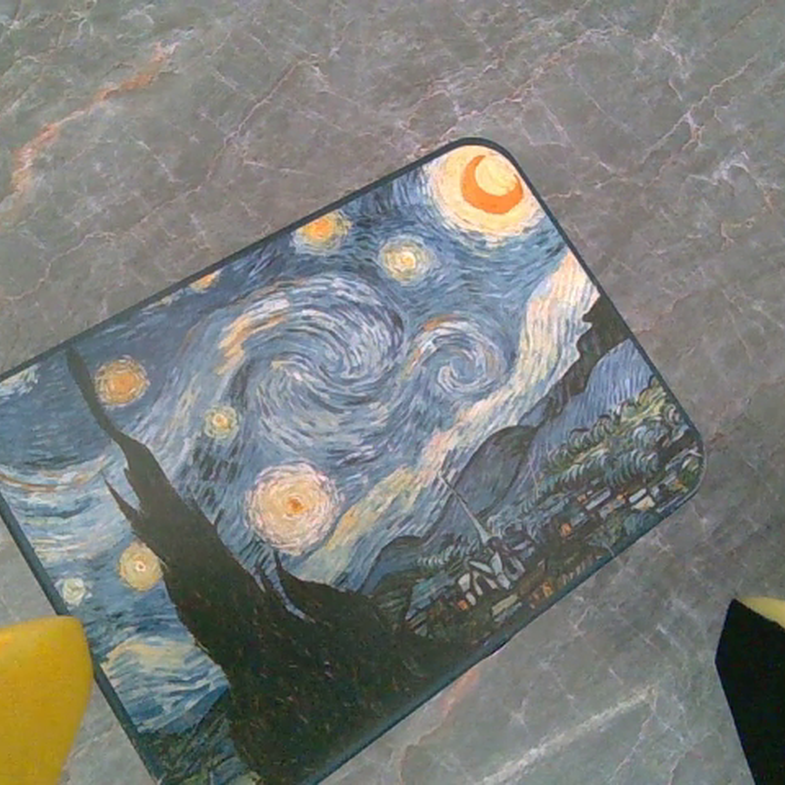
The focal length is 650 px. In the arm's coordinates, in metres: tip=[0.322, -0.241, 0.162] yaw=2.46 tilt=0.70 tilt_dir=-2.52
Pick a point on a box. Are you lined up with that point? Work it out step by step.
Box: at (336, 458)
Where the gripper would land if it went straight down: (342, 592)
Offset right in the picture ≈ -0.002 m
Offset up in the picture ≈ 0.034 m
Picture right, in the arm's axes = (cos(yaw), sin(yaw)) = (cos(2.46), sin(2.46)) = (-0.777, 0.630)
Picture up, in the arm's axes = (-sin(yaw), cos(yaw)) = (-0.630, -0.777)
Move = offset right · picture right + offset up · picture up = -0.002 · (-0.777, 0.630) + 0.034 · (-0.630, -0.777) = (-0.020, -0.028) m
New position = tip + move = (0.322, -0.241) + (-0.020, -0.028) = (0.302, -0.269) m
Length of the move = √((-0.020)² + (-0.028)²) = 0.034 m
Lined up (within 0.02 m)? 0.034 ≥ 0.02, so no
